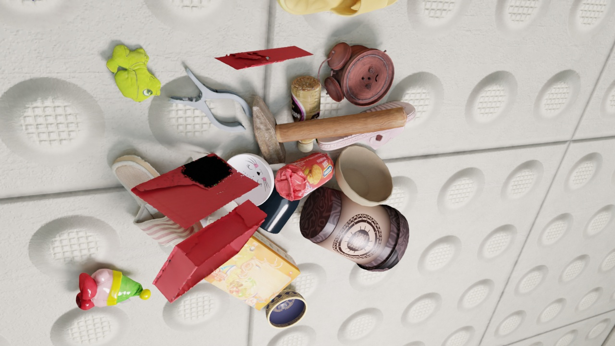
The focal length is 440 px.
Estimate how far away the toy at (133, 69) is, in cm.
76.0
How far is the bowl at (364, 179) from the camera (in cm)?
102.0
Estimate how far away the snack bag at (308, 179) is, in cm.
95.0
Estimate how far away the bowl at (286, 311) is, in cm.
118.4
